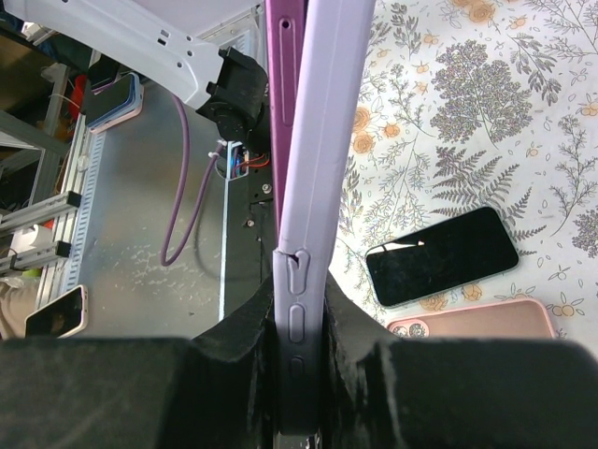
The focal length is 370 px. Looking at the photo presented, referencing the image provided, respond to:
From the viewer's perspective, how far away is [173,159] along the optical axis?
651mm

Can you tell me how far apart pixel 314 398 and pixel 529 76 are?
0.459 m

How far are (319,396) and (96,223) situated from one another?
72.7 centimetres

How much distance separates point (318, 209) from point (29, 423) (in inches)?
2.29

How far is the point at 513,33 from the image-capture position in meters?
0.432

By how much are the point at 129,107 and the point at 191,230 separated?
1.128 ft

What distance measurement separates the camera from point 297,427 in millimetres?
93

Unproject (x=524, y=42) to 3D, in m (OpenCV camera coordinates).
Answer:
(0.259, -0.217, 0.423)

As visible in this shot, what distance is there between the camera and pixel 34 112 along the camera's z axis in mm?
2506

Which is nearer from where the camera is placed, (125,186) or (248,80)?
(248,80)

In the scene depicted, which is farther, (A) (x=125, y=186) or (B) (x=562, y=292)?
(A) (x=125, y=186)

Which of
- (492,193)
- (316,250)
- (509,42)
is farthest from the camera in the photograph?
(509,42)

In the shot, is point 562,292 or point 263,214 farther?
point 263,214

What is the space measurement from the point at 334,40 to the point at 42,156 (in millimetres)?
2438

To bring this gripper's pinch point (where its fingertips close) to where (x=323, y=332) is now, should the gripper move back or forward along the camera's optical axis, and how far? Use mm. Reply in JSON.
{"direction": "back", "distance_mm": 68}

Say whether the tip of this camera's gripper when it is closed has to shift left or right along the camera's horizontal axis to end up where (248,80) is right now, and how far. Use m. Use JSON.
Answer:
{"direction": "left", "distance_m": 0.063}

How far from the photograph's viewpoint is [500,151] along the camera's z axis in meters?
0.397

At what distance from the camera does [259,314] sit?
0.305 feet

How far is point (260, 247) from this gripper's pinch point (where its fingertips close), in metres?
0.355

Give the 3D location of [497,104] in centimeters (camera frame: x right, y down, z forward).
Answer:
(22.3, -14.2, 41.5)

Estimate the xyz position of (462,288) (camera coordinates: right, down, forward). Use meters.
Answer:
(0.163, 0.061, 0.373)

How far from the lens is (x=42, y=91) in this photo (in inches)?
101.39

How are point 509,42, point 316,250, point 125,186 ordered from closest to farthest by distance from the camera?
point 316,250, point 509,42, point 125,186

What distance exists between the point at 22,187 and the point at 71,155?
1733 mm

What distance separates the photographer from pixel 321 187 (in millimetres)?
77

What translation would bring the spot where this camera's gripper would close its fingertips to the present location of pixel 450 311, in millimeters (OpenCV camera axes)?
(150, 64, 214)

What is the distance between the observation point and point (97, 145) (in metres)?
0.785
